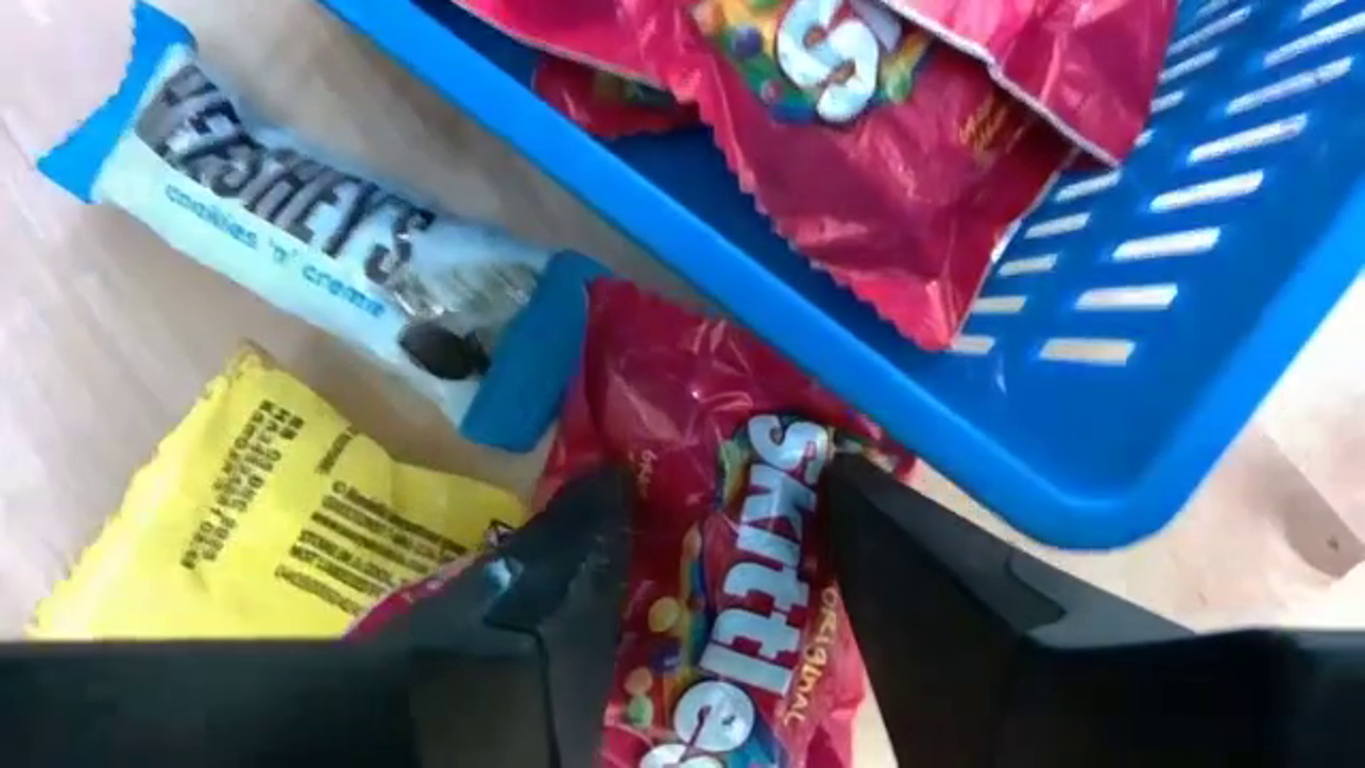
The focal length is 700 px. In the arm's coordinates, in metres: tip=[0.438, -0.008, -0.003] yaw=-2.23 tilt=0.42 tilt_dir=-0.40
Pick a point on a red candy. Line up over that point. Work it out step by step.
Red candy: at (694, 406)
Going straight down, the gripper lands at: (745, 497)
Gap right in the image ≈ -0.006 m
Gap up in the image ≈ 0.014 m
Image right, in the arm's axes = (cos(yaw), sin(yaw)) = (cos(-2.23), sin(-2.23)) = (-0.612, -0.790)
Image up, in the arm's axes = (-sin(yaw), cos(yaw)) = (0.790, -0.612)
Move = gap right × image right + gap up × image up = -0.006 × (-0.612, -0.790) + 0.014 × (0.790, -0.612) = (0.015, -0.004) m
New position = tip + move = (0.438, -0.008) + (0.015, -0.004) = (0.453, -0.012) m
Length of the move = √(0.015² + (-0.004)²) = 0.016 m
Lined up to begin with (within 0.02 m)? 0.016 < 0.02, so yes
